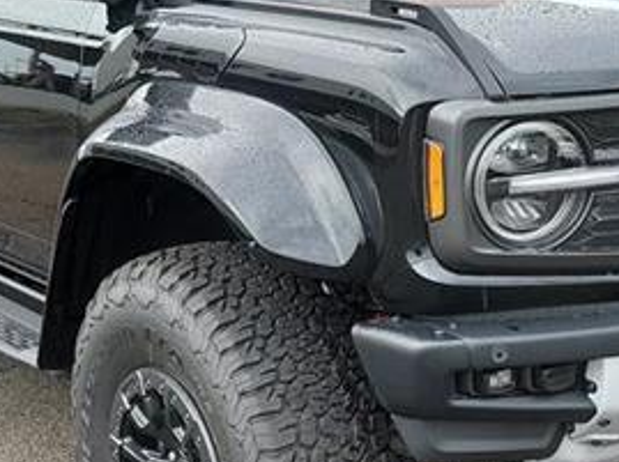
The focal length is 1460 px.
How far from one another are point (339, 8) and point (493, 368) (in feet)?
2.62

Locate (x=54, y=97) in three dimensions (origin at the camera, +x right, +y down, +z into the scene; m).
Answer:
(-0.59, -0.31, 3.41)

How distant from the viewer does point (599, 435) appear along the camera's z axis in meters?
2.47

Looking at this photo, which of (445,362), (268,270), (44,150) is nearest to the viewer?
(445,362)

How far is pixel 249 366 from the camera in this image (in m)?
2.57

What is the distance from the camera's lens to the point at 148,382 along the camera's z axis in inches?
111

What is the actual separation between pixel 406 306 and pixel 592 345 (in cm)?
32

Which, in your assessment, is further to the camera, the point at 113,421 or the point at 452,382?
the point at 113,421

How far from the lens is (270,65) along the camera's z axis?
2694 mm

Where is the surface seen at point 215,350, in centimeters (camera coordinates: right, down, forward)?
(-17, 21, 260)

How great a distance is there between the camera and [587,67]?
2.41 m

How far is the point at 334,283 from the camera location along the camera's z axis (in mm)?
2691

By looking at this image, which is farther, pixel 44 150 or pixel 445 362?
pixel 44 150

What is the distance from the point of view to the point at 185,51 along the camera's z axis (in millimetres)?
2933

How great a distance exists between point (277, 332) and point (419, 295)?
32 centimetres

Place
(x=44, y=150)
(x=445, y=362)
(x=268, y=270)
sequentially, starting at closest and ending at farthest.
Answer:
(x=445, y=362) < (x=268, y=270) < (x=44, y=150)

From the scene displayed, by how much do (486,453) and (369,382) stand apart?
9.7 inches

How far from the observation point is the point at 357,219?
2.46m

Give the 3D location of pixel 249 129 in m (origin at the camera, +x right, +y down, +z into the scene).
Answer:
(-0.11, -0.18, 2.64)

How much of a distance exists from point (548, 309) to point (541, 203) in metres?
0.18

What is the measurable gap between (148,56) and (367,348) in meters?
0.96

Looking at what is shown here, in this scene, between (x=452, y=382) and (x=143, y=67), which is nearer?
(x=452, y=382)

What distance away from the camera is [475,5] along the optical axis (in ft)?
8.61
